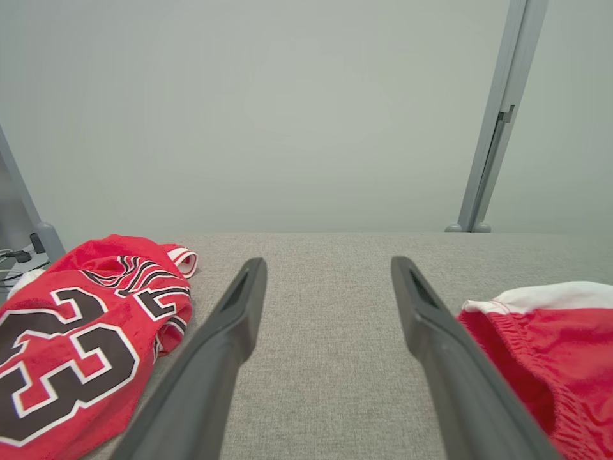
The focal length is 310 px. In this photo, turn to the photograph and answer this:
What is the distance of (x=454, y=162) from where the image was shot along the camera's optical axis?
0.644 m

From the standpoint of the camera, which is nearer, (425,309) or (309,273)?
(425,309)

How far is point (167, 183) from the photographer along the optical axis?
698 mm

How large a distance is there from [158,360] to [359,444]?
0.518 feet

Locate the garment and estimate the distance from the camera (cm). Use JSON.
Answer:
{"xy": [598, 357], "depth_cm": 16.5}

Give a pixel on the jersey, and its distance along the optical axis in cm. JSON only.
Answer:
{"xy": [55, 345], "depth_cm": 18.8}

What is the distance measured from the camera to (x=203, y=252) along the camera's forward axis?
0.390 metres

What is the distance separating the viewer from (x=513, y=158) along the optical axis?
25.04 inches

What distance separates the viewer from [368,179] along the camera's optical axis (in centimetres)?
67.1

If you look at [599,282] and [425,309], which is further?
[599,282]

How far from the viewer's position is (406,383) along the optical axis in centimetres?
20.5

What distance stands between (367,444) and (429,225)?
615 mm

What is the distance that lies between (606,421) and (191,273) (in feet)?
1.122

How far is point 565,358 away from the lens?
169 millimetres

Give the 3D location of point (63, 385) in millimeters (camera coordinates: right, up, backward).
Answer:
(-139, -89, -183)

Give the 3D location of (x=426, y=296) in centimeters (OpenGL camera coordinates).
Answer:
(3.3, -1.9, -8.4)

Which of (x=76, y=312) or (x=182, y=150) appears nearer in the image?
(x=76, y=312)

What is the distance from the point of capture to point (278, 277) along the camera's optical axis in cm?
33.0

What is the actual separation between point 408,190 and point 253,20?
433 mm
